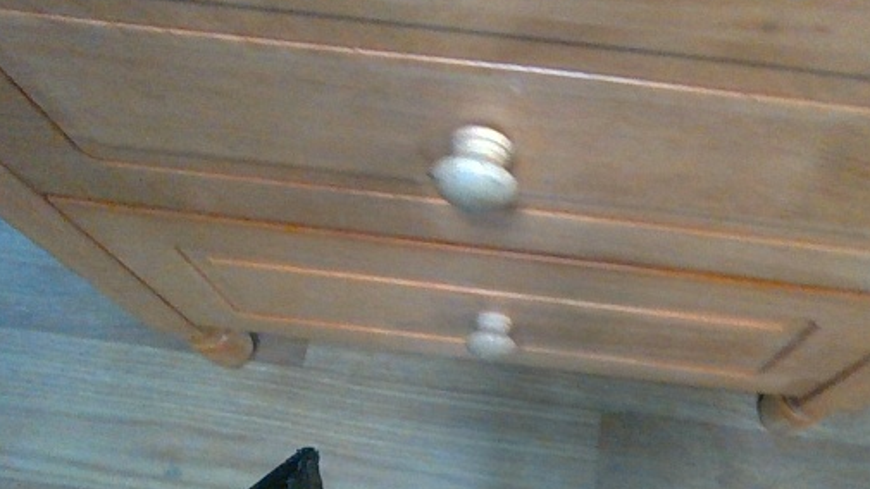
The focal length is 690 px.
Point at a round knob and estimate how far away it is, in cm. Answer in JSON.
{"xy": [472, 179], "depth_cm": 19.7}
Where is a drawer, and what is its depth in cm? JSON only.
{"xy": [231, 274], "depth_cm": 33.2}
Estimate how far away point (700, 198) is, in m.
0.22
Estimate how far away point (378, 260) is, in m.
0.30
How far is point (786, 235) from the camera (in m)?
0.24
